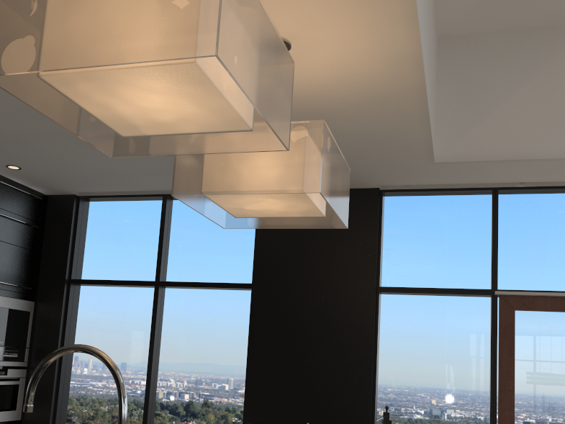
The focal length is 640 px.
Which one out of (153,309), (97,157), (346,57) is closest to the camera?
(346,57)

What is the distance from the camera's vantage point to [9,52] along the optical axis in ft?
4.50

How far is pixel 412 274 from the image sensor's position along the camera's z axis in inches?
172

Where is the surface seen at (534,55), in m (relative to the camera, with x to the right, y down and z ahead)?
(1.49, -0.92, 3.90)

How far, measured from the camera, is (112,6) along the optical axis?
4.36 ft

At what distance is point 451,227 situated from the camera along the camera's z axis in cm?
439

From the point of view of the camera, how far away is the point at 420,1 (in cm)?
250

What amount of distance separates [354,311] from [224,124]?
2.88 m

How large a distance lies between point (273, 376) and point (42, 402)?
1873 millimetres

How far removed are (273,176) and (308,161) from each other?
0.42 ft

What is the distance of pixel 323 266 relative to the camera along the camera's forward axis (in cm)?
445

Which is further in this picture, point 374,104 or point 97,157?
point 97,157

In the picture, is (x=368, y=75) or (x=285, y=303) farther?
(x=285, y=303)

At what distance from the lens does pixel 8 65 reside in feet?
4.48

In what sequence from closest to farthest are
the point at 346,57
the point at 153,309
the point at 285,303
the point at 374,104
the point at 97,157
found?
the point at 346,57 → the point at 374,104 → the point at 97,157 → the point at 285,303 → the point at 153,309

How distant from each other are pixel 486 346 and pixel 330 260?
3.87 feet

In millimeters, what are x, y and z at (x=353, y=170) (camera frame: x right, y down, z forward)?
(456, -264, 4135)

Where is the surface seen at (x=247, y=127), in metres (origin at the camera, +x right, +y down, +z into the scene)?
(-0.09, -0.22, 1.67)

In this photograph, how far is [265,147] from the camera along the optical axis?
69.1 inches

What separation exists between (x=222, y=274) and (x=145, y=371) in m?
0.95

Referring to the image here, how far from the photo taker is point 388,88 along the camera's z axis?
2954mm

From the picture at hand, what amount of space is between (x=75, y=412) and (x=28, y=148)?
6.84 ft

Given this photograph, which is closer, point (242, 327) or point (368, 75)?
point (368, 75)
